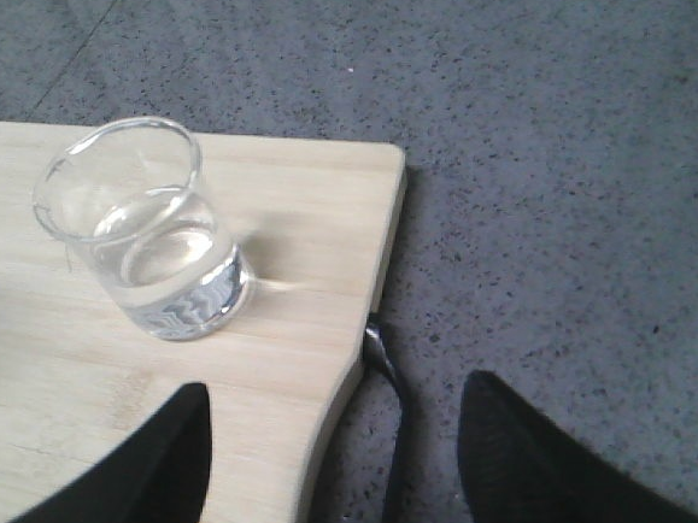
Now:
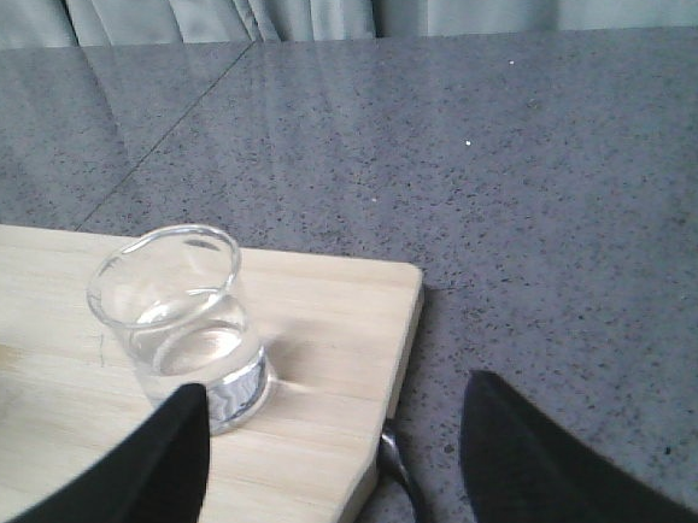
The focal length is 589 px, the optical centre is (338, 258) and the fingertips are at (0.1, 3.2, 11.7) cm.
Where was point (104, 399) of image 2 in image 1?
[75, 307]
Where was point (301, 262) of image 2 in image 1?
[274, 147]
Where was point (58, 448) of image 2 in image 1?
[34, 360]
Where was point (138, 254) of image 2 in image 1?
[86, 155]
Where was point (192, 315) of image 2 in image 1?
[155, 222]
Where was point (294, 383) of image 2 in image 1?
[273, 281]
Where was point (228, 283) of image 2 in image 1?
[191, 181]
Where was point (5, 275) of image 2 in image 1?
out of view
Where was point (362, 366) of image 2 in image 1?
[343, 260]
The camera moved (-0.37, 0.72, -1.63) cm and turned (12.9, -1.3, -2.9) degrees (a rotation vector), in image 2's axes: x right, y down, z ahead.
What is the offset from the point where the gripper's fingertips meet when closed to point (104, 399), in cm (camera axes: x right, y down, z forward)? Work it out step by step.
In image 1: (75, 307)
Lens distortion: small
Without the rotation = (75, 307) rotated by (-12.9, 1.3, 2.9) degrees = (74, 430)
Shift in y = 430 - 399 = 31 px
Pixels from centre = 430 - 258 = 172 px
Depth = (focal length * move down - pixels from centre * move ahead) / shift = (589 * 0.72 - 172 * (-1.63)) / 31 = (424.08 - (-280.36)) / 31 = 704.44 / 31 = 22.7 cm
Right of the camera = (x - centre x) * depth / focal length = (104 - 338) * 22.7 / 589 = -9.0 cm
Down from the camera = (y - centre y) * depth / focal length = (399 - 258) * 22.7 / 589 = 5.4 cm
Offset = (right, down, depth) - fingertips = (-9.0, 5.4, 22.7) - (0.1, 3.2, 11.7) = (-9.1, 2.2, 11.0) cm
Between the fingers? no
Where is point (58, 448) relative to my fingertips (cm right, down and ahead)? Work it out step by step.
In image 1: (34, 360)
Lens distortion: small
Without the rotation = (34, 360) rotated by (-12.9, 1.3, 2.9) degrees = (23, 486)
Shift in y = 486 - 448 = 38 px
Pixels from centre = 486 - 258 = 228 px
Depth = (focal length * move down - pixels from centre * move ahead) / shift = (589 * 0.72 - 228 * (-1.63)) / 38 = (424.08 - (-371.64)) / 38 = 795.72 / 38 = 20.9 cm
Right of the camera = (x - centre x) * depth / focal length = (58 - 338) * 20.9 / 589 = -9.9 cm
Down from the camera = (y - centre y) * depth / focal length = (448 - 258) * 20.9 / 589 = 6.7 cm
Offset = (right, down, depth) - fingertips = (-9.9, 6.7, 20.9) - (0.1, 3.2, 11.7) = (-10.0, 3.5, 9.2) cm
Between the fingers? no
